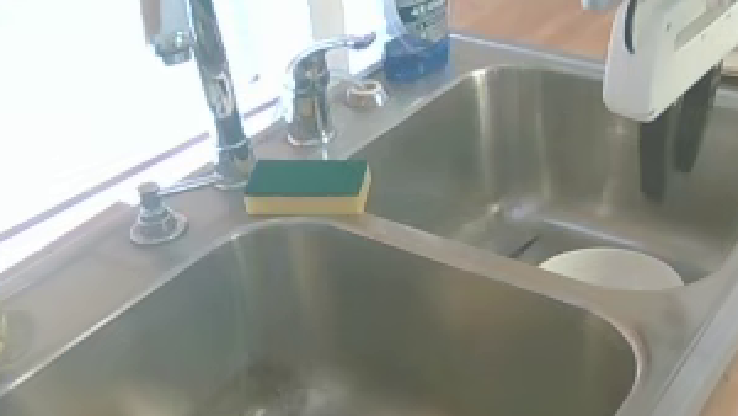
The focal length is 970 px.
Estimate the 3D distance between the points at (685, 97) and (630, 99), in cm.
13.8
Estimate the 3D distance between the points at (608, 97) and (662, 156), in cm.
9.1
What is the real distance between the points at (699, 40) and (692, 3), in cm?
4.0
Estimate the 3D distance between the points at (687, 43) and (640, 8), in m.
0.06
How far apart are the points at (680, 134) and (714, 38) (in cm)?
10.1
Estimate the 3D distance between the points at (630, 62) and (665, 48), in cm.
2.4
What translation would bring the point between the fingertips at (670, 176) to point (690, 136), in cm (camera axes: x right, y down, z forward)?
1.6, -3.1, 0.5
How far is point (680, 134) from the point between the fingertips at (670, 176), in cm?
3.6
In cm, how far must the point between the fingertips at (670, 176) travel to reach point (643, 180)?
3.8
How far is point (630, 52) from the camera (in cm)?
61.2
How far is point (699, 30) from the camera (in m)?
0.66
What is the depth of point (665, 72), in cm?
62.8
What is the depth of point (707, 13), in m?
0.66
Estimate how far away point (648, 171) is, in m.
0.72
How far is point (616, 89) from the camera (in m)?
0.63
